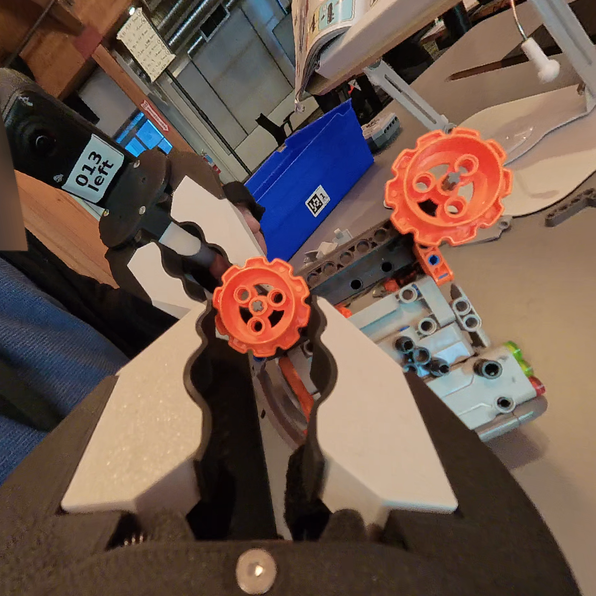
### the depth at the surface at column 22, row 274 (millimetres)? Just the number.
278

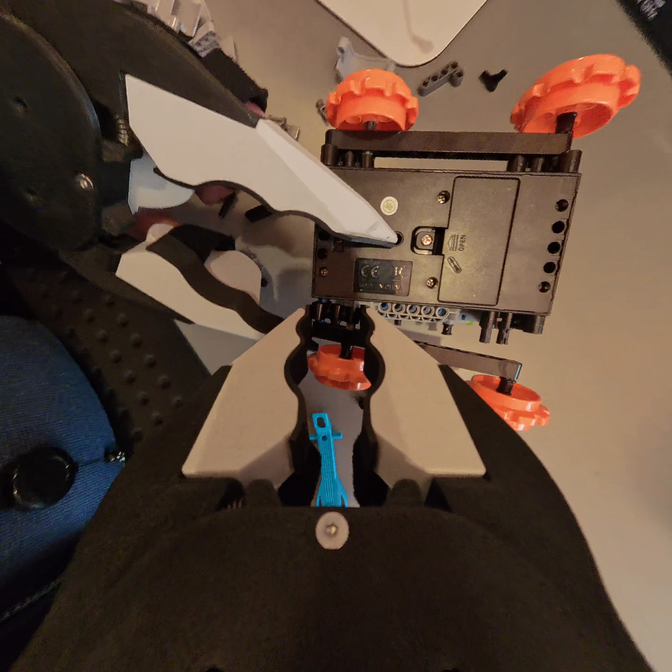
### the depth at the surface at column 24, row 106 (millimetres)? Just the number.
90

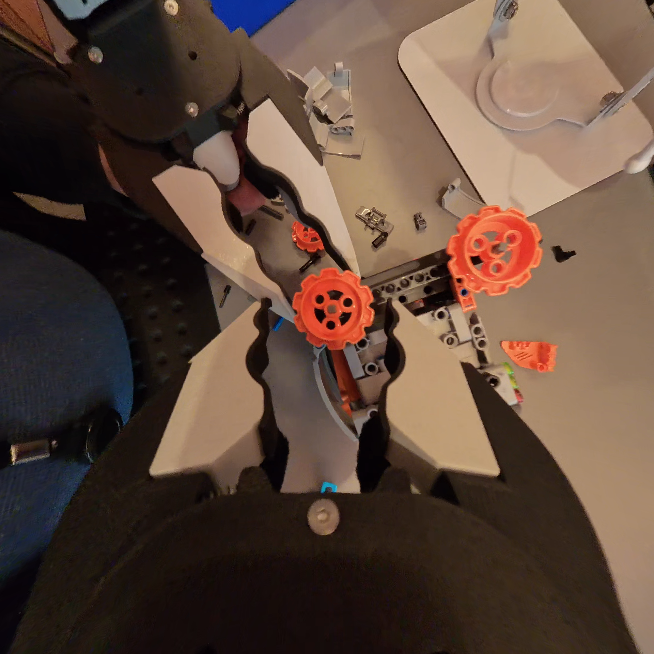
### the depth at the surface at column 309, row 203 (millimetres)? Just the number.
147

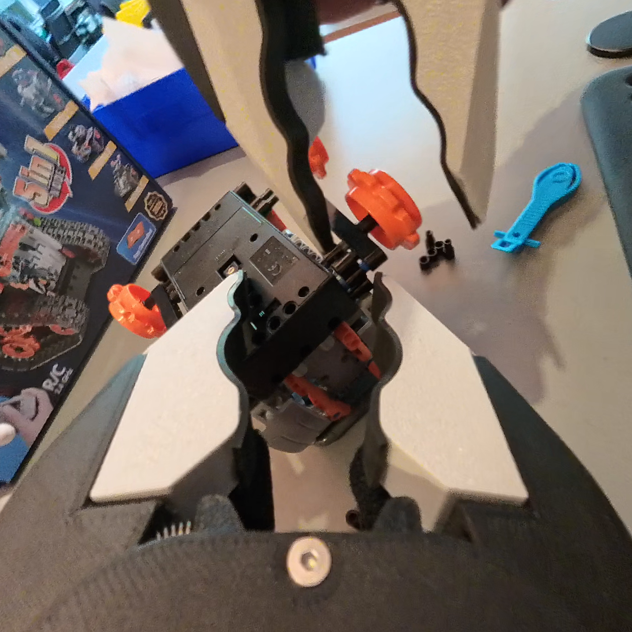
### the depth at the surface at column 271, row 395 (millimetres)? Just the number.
155

